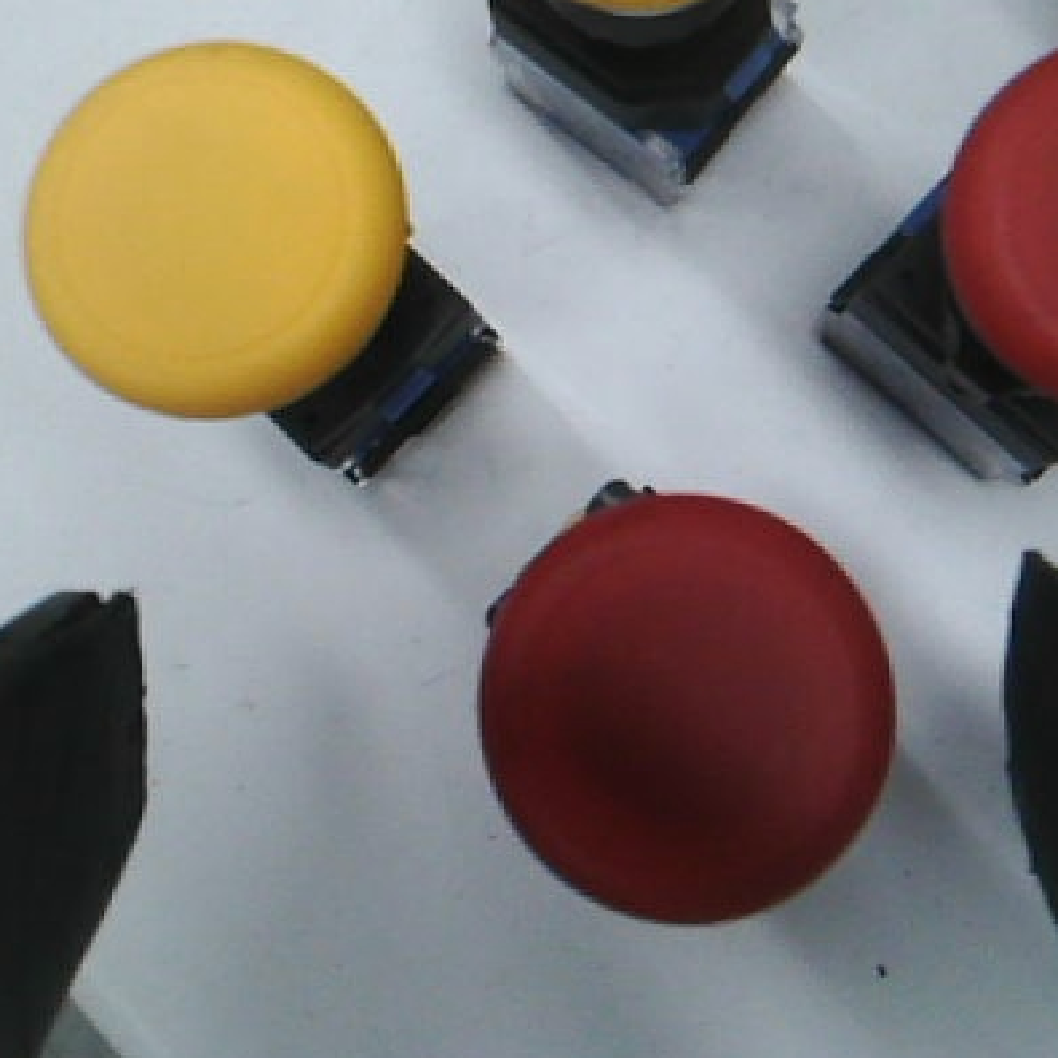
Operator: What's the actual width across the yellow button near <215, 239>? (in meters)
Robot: Somewhere near 0.04 m.
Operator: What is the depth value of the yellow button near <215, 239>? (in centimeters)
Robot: Somewhere near 13 cm.
